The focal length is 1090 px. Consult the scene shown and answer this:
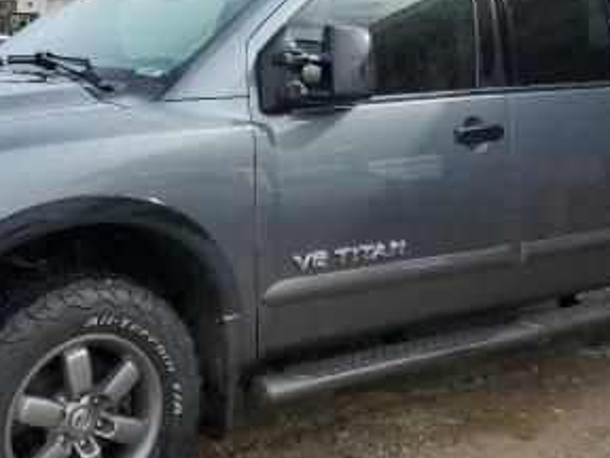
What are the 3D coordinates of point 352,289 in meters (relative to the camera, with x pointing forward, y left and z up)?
(3.63, -0.16, -0.20)

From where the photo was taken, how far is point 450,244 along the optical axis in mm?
3894

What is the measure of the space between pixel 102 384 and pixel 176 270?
442 millimetres

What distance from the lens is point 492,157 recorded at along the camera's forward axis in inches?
158

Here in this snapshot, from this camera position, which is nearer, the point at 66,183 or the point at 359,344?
the point at 66,183

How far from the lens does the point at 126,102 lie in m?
3.23

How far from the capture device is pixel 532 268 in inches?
167

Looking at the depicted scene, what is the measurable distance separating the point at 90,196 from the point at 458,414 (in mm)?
2124

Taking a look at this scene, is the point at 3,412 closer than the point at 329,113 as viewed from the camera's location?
Yes

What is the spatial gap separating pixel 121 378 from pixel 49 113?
0.78m

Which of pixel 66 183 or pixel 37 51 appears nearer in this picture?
pixel 66 183

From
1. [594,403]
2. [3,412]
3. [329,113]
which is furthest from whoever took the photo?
[594,403]

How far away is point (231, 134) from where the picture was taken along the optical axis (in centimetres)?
331

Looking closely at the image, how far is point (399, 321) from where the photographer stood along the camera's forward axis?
3854 millimetres

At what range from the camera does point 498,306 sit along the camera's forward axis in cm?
422

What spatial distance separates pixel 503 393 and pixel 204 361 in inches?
72.6

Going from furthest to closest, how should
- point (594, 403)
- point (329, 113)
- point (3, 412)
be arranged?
point (594, 403) > point (329, 113) > point (3, 412)

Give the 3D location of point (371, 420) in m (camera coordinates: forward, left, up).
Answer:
(4.38, -0.26, -0.76)

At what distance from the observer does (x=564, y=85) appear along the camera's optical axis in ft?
14.3

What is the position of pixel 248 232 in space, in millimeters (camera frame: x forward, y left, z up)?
(3340, 172, -10)

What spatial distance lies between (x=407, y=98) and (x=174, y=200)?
3.36 ft

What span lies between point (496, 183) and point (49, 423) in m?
1.87

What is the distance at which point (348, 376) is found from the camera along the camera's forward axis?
142 inches
